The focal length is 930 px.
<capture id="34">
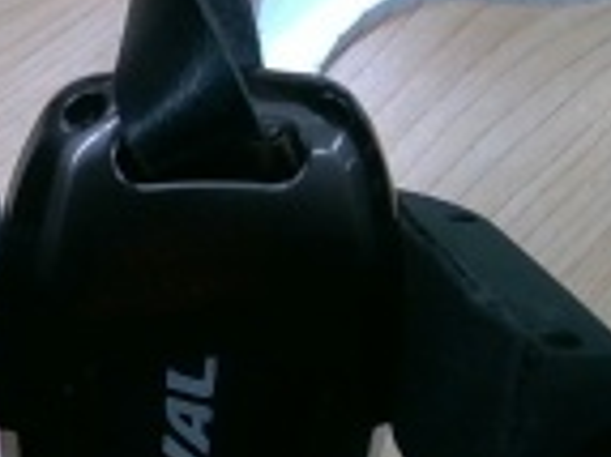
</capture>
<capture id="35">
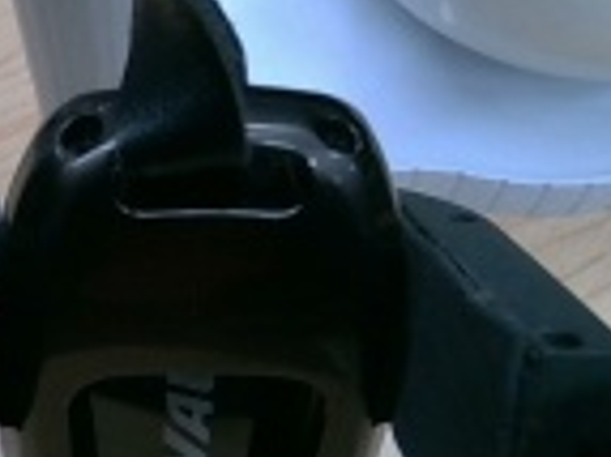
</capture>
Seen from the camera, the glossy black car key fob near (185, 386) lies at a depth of 94 mm.
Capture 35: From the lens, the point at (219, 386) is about 95 mm away.
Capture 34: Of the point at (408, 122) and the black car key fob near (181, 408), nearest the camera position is the black car key fob near (181, 408).
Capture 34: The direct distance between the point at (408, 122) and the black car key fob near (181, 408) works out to 208 mm.
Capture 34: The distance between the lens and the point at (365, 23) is 288 mm.
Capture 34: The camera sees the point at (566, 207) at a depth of 292 mm.
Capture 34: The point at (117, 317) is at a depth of 90 mm.
